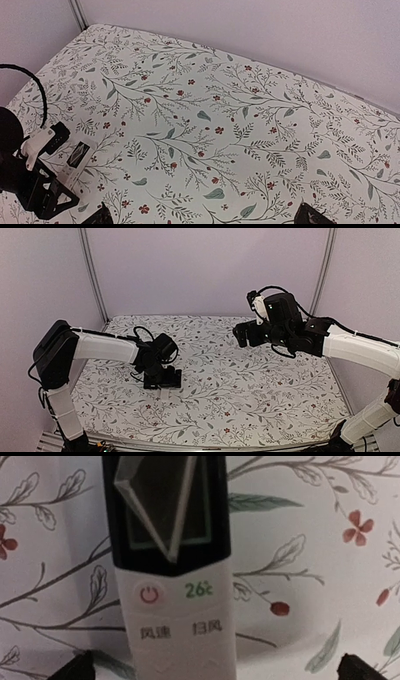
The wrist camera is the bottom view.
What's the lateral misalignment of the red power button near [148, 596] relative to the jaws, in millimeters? left by 16
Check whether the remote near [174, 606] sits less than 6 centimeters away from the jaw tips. Yes.
